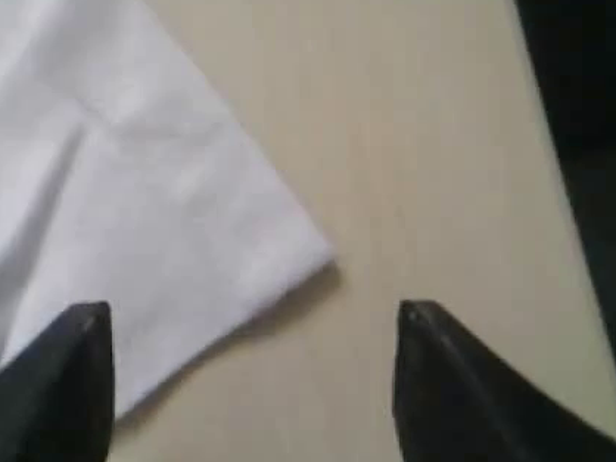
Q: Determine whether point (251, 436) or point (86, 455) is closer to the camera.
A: point (86, 455)
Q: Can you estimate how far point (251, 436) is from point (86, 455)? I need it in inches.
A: about 1.9 inches
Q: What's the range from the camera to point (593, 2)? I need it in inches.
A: about 5.9 inches
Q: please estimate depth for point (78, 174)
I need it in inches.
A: about 5.6 inches
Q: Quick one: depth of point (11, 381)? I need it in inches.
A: about 3.5 inches
